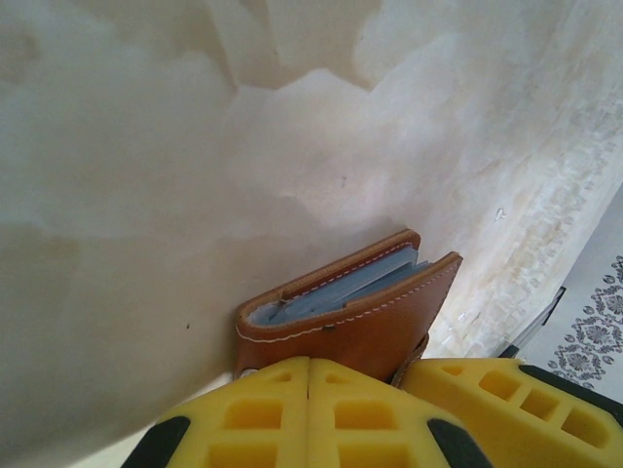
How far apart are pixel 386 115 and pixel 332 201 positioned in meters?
0.024

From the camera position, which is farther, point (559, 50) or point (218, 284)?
point (559, 50)

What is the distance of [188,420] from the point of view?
6.3 cm

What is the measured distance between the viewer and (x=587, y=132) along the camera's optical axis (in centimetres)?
23.6

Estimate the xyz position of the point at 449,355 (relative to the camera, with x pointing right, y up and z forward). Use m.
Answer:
(0.099, -0.081, 0.261)

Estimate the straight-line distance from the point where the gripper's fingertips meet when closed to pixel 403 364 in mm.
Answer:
50

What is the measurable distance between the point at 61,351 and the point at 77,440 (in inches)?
0.93

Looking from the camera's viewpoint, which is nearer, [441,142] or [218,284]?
[218,284]

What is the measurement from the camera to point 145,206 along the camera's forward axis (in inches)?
2.37

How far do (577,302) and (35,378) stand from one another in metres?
0.741

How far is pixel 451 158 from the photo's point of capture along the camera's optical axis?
125 millimetres

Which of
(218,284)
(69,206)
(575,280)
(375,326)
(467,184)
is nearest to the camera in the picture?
(69,206)

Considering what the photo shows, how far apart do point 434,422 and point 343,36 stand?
70mm

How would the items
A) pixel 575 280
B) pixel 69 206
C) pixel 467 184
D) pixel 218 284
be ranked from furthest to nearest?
pixel 575 280, pixel 467 184, pixel 218 284, pixel 69 206

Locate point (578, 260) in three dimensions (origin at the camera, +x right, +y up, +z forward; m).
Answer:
(0.436, -0.037, 0.603)

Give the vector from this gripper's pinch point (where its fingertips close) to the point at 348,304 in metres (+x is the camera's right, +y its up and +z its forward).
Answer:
(0.010, 0.018, 0.001)

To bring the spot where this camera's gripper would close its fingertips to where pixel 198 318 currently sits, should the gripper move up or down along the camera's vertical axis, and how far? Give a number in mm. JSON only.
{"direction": "up", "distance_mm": 17}

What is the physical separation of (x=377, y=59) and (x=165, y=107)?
4.7 centimetres

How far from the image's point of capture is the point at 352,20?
0.071m

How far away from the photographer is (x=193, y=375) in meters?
0.088

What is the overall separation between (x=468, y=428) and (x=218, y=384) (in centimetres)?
8.1

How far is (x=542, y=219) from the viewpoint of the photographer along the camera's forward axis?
26.4 cm

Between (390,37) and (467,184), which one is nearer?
(390,37)

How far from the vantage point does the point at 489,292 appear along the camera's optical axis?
0.255 m

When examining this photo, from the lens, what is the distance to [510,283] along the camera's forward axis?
29.0 cm

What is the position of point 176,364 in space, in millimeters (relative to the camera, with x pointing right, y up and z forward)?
(-28, -27, 82)

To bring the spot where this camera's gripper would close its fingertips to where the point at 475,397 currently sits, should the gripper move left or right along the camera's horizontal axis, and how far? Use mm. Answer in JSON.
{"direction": "right", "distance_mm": 52}
